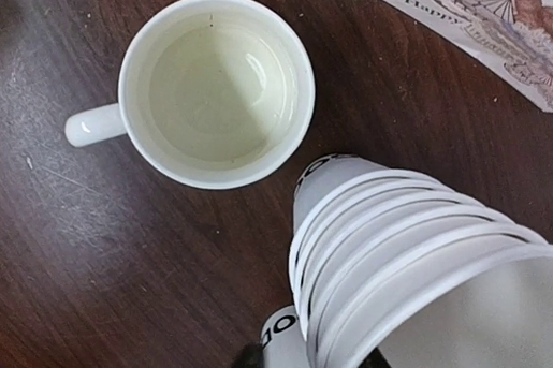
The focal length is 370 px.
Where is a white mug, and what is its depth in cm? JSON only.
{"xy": [216, 89], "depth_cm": 22.8}
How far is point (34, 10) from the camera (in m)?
0.193
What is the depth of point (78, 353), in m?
0.244
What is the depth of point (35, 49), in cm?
19.9
